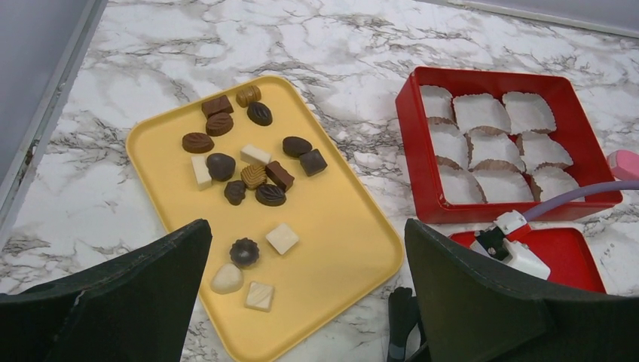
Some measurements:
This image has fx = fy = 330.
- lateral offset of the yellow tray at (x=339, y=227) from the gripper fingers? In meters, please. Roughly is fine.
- That's 0.03 meters right.
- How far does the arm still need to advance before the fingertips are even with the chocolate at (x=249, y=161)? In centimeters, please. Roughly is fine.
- Roughly 19 centimeters ahead of the tips.
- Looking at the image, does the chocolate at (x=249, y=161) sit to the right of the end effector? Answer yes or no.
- No.
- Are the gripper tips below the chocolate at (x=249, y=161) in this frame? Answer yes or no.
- Yes.
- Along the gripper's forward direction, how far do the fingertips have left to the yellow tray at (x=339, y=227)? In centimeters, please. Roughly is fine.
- About 13 centimeters, forward only.
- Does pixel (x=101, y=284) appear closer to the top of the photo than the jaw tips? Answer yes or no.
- No.
